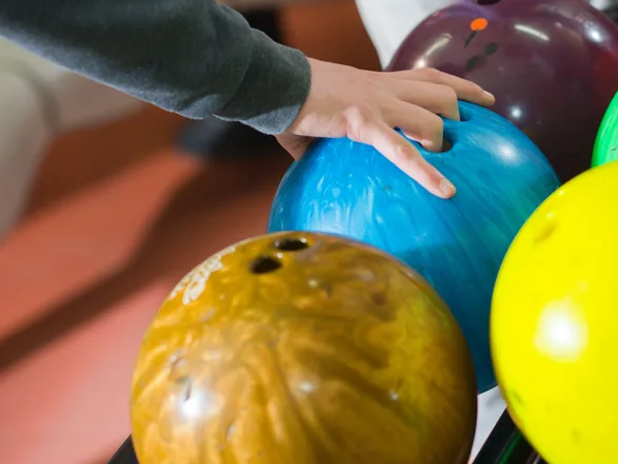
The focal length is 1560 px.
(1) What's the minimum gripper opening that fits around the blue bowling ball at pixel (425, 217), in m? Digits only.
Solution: 0.21
